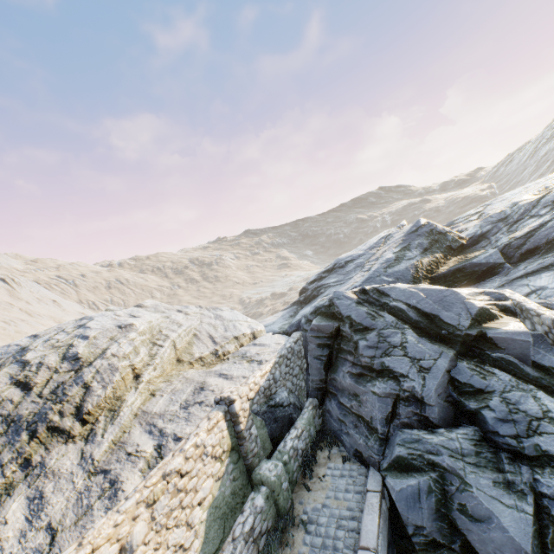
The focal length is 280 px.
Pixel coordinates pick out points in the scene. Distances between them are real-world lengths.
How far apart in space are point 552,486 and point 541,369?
2909 millimetres

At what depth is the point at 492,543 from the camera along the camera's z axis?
547cm

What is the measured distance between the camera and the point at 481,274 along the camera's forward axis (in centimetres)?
1317

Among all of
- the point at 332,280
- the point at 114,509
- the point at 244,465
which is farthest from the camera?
the point at 332,280

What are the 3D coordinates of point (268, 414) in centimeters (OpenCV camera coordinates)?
(-27, 455, 918)

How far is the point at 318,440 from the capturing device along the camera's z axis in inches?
384

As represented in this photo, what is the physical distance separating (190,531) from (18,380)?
9997 mm

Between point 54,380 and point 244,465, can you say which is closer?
point 244,465

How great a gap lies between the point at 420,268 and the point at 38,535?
1572 cm

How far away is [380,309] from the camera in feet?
32.3

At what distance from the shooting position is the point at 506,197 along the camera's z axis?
61.0 feet

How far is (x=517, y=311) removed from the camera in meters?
9.26

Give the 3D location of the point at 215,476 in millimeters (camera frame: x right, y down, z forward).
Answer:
(-1507, 4859, 6746)

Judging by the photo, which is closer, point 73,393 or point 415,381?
point 415,381

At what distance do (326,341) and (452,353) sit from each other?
411 centimetres

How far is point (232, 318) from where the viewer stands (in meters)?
18.4

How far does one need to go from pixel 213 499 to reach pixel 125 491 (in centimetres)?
228

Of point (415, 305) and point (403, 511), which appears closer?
point (403, 511)

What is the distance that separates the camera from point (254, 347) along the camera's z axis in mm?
14148

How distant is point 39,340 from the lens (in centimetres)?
1426

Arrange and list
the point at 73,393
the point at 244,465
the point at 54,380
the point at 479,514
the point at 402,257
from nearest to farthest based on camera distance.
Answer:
the point at 479,514, the point at 244,465, the point at 73,393, the point at 54,380, the point at 402,257

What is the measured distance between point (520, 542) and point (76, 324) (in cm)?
1926

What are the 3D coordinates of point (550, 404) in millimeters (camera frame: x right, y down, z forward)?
(6498, 3029, 6570)
